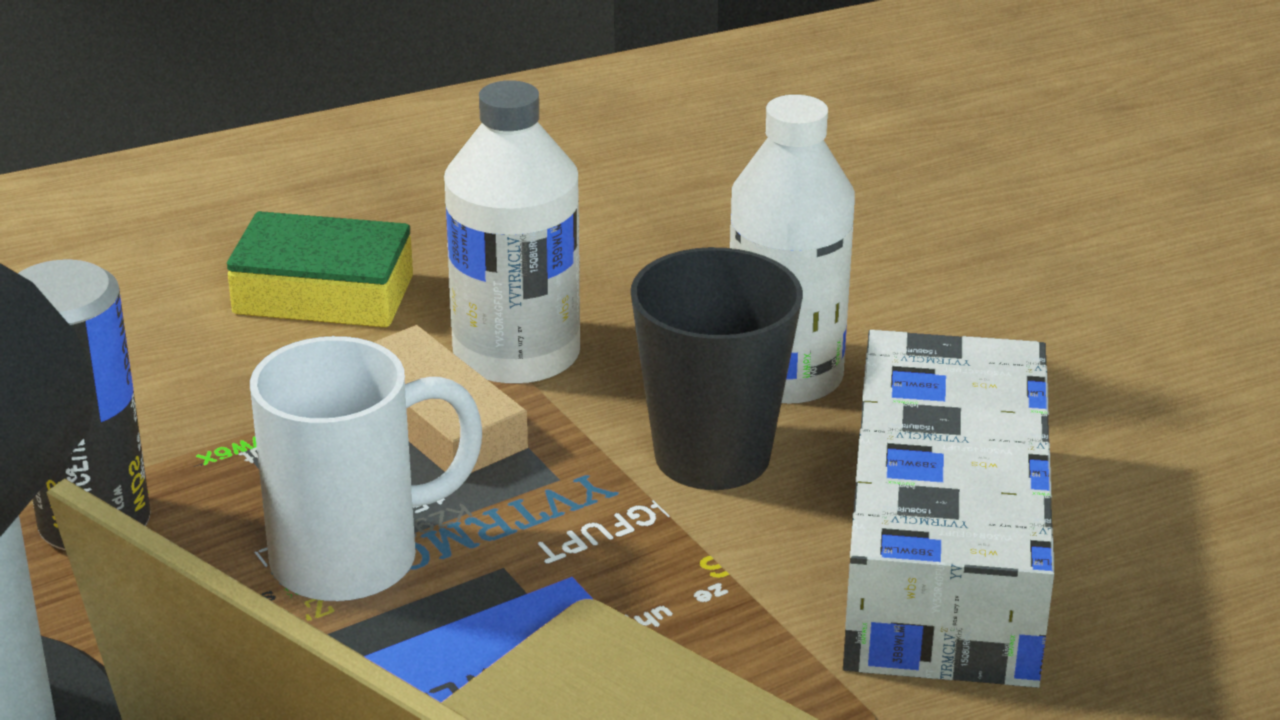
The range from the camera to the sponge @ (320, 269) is 1247 millimetres.
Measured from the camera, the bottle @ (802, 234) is 1148 millimetres away.
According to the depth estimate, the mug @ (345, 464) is 1026 millimetres from the camera.
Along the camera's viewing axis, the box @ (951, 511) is 1021 millimetres out.
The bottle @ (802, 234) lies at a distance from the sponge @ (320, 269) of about 270 millimetres.
